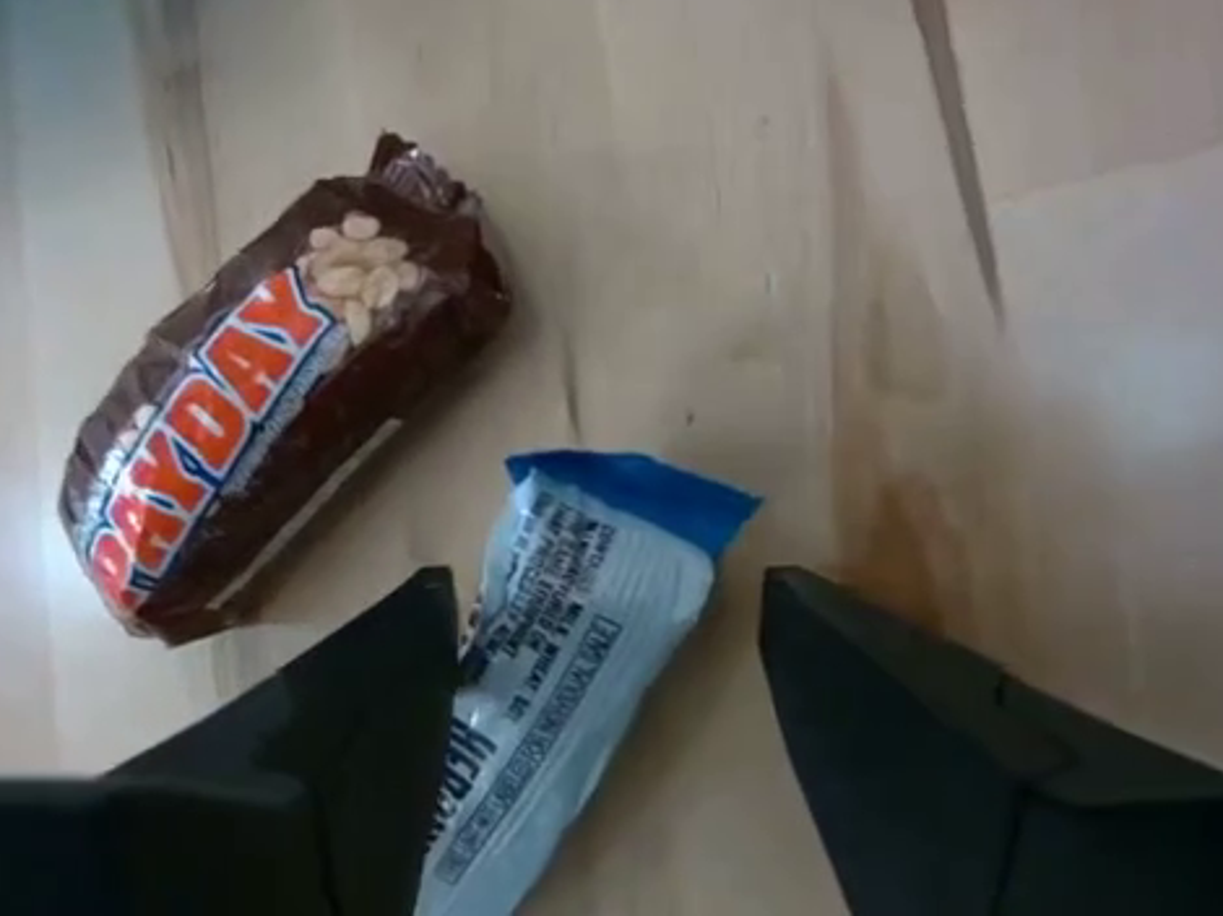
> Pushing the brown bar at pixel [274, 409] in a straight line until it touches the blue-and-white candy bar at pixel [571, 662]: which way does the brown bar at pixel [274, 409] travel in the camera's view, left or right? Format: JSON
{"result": "right"}
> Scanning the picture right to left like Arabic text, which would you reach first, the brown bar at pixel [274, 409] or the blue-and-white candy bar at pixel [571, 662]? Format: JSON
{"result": "the blue-and-white candy bar"}
